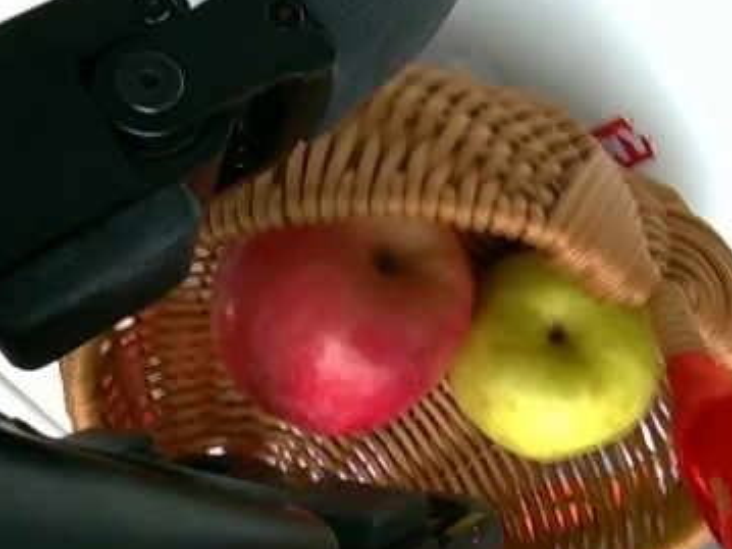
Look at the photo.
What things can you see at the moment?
I can see a wicker basket, a red apple, a yellow-green apple, a shiny red object at the right edge, a small red-and-white item and parts of my black gripper.
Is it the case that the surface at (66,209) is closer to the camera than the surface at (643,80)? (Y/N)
Y
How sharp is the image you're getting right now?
Slightly soft and blurry.
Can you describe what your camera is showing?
My black gripper is over a brown woven basket that holds fruit, including a red apple and a yellow-green one.
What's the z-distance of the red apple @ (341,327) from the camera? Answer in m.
0.212 m
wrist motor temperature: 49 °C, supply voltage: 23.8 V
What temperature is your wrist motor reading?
49 °C.
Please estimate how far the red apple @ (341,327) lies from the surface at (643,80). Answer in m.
0.118 m
